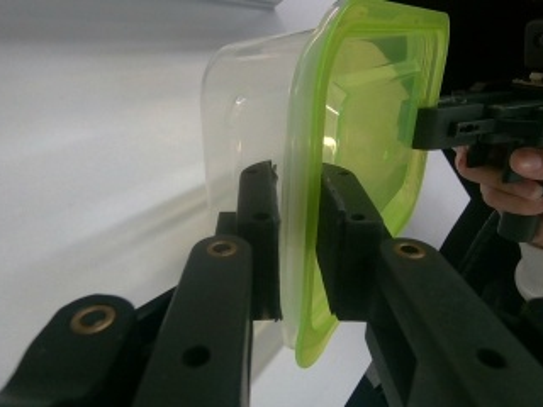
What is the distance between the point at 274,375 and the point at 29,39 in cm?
21.3

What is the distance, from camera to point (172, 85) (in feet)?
0.763

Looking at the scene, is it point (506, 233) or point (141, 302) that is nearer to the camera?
point (141, 302)

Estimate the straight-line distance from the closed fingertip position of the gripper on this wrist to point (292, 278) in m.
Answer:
0.027

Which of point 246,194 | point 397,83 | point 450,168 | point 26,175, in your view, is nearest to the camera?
point 246,194

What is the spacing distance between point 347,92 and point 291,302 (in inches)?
4.35

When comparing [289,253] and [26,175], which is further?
[26,175]

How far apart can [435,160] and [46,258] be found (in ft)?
1.537

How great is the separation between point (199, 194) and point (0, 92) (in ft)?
0.342

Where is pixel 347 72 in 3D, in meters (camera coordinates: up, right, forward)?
(0.061, 0.035, 0.172)

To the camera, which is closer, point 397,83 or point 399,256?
point 399,256

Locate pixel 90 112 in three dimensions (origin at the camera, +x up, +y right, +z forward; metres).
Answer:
(0.046, -0.093, 0.187)

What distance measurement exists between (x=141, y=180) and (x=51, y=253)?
5.8 centimetres

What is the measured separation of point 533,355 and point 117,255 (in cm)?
15.7

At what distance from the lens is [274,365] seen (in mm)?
202

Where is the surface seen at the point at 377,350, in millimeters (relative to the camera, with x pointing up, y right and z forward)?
(-31, 22, 78)

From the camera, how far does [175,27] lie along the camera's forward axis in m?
0.255

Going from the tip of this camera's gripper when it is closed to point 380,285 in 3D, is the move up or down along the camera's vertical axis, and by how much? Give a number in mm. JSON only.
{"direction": "down", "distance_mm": 22}

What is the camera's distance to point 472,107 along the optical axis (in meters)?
0.199

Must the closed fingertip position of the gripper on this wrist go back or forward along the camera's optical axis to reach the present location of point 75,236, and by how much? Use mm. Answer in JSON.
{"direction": "forward", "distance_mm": 52}

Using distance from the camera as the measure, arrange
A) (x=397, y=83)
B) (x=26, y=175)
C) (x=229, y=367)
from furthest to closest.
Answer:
(x=397, y=83) > (x=26, y=175) > (x=229, y=367)

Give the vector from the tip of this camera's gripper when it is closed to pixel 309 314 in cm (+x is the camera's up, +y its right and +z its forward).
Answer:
(-3.9, 0.8, 0.6)

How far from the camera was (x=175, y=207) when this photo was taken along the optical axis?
199 millimetres

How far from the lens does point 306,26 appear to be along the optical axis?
396 millimetres

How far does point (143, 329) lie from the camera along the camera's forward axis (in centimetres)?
6.6

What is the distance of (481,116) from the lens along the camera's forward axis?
203mm

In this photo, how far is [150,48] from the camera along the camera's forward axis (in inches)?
9.12
